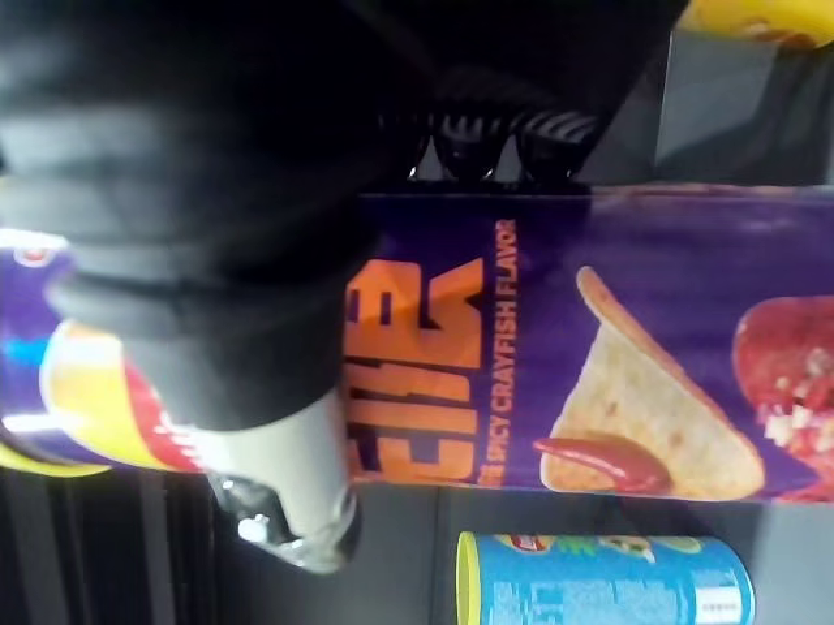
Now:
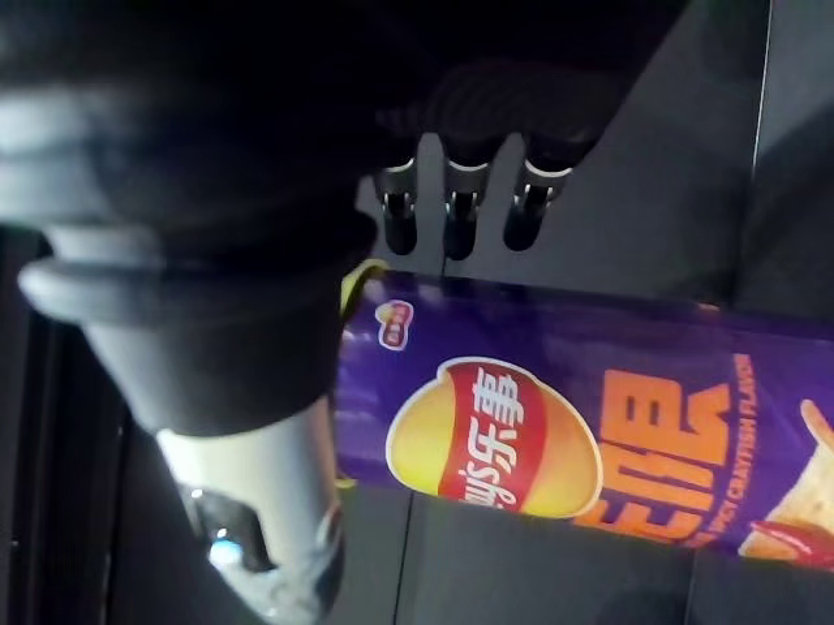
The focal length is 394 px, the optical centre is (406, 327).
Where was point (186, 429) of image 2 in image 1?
on the gripper
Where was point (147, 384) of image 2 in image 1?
on the gripper
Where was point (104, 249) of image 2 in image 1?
on the gripper
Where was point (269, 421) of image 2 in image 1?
on the gripper
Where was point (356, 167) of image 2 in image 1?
on the gripper
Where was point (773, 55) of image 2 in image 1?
[671, 89]
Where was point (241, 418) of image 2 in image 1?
on the gripper
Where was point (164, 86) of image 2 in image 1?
on the gripper
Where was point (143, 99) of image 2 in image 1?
on the gripper
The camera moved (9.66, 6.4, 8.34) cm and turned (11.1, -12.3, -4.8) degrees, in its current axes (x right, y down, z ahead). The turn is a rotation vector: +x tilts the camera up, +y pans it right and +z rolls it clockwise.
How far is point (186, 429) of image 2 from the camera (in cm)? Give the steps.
Same point in image 1: it moves with the camera, so can't triangulate
Depth by eye ≈ 6.0 cm
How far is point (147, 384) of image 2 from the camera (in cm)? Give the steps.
Same point in image 1: it moves with the camera, so can't triangulate
Depth by eye ≈ 5.5 cm
